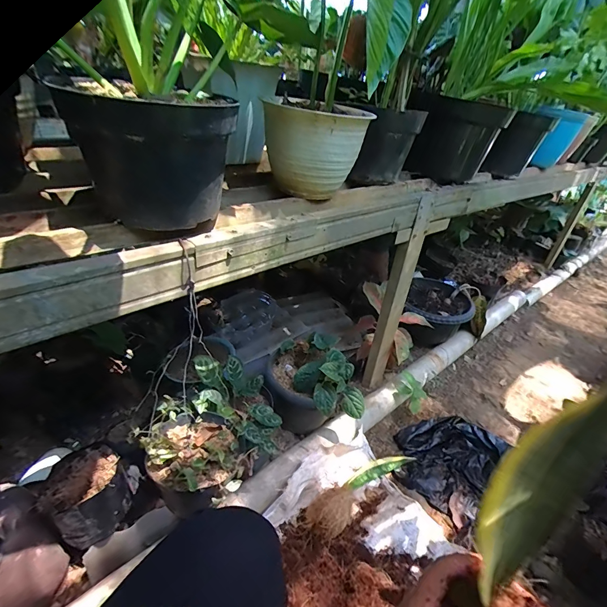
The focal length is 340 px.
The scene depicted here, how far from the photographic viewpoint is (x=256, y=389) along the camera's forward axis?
85.7cm

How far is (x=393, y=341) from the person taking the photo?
110.6 centimetres

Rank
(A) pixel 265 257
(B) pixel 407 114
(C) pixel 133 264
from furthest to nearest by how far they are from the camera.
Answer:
(B) pixel 407 114 > (A) pixel 265 257 > (C) pixel 133 264

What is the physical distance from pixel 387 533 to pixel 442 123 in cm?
105.8

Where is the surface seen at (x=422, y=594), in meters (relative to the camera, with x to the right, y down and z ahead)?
(0.101, 0.247, 0.292)

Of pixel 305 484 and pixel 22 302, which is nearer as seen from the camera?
pixel 22 302

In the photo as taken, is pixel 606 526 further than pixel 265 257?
Yes

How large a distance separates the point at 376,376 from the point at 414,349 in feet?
1.13

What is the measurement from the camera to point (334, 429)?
1.02 metres

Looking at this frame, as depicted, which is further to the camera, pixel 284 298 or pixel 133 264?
pixel 284 298

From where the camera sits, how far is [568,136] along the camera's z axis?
147.0 centimetres

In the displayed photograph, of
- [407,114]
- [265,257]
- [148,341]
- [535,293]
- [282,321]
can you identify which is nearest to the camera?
[265,257]

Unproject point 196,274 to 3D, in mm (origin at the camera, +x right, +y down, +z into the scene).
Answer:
(-158, -43, 505)

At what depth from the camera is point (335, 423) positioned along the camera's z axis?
1035 millimetres

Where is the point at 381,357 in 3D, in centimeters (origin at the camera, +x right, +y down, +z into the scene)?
(25.4, 17.5, 111.6)

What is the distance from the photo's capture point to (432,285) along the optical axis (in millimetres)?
1628

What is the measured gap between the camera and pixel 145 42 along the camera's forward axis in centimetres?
42.9

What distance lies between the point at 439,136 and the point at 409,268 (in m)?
0.36

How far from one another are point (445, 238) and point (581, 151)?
31.55 inches

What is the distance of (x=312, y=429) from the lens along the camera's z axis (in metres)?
1.00

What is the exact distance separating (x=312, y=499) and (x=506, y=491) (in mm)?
788

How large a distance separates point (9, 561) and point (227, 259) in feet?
1.95

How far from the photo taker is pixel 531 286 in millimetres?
2156
